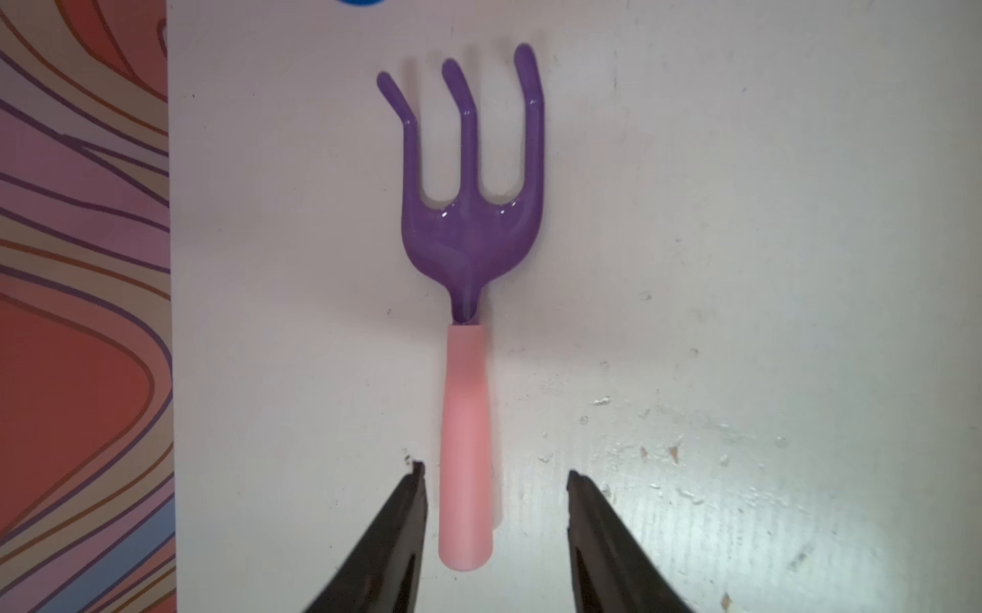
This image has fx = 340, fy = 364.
### Is the pink handle located on the left relative to the gripper in this image? True or false?
true

### how far do the fingers have to go forward to get to the pink handle
In m, please. Digits only.
0.048

